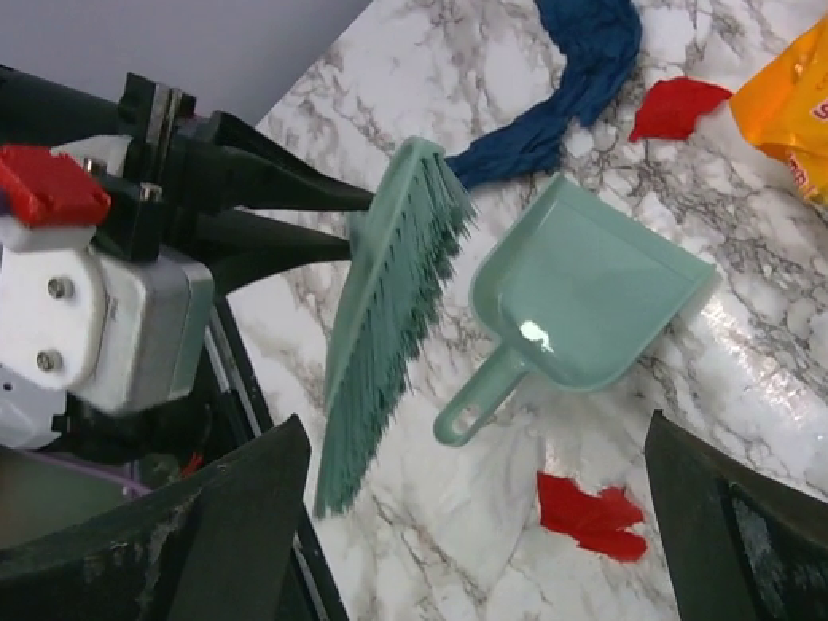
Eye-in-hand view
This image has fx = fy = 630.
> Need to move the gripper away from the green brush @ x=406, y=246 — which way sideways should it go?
right
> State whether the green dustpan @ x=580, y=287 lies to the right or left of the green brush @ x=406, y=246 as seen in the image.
right
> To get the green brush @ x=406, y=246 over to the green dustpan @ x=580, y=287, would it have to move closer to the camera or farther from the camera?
farther
